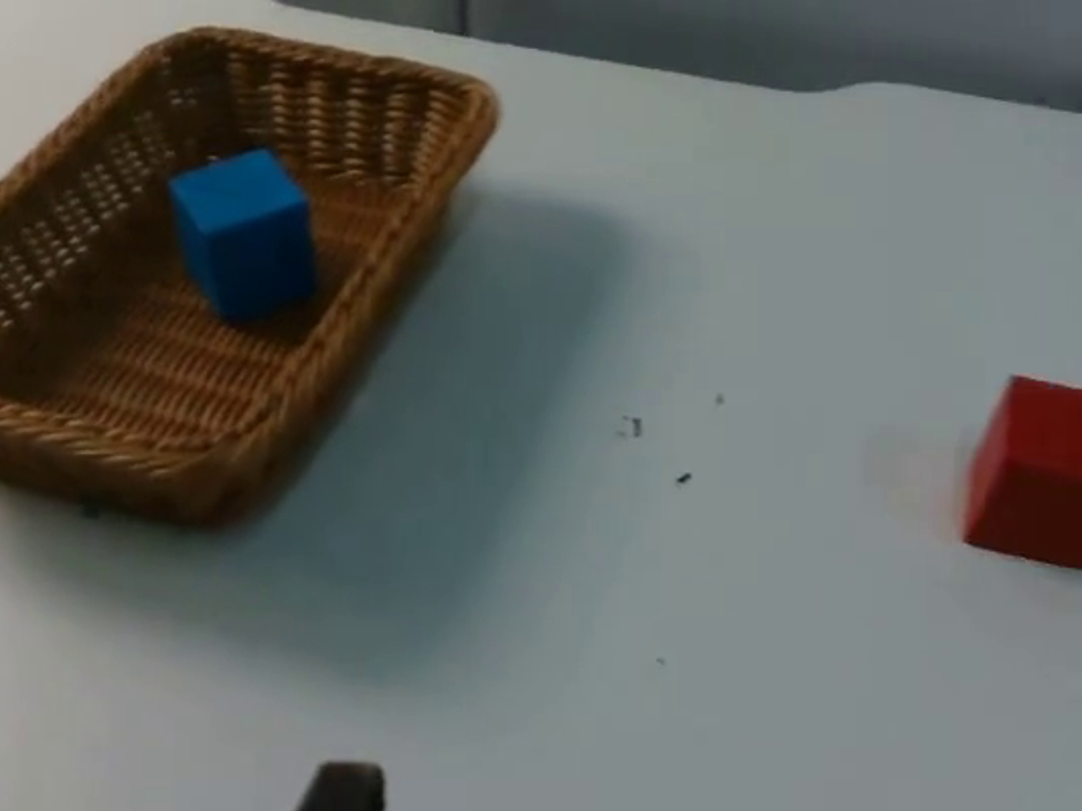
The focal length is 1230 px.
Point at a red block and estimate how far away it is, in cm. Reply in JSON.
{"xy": [1026, 467], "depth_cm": 45.5}
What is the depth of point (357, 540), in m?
0.50
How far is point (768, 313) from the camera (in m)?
0.59
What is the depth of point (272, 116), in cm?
65.5
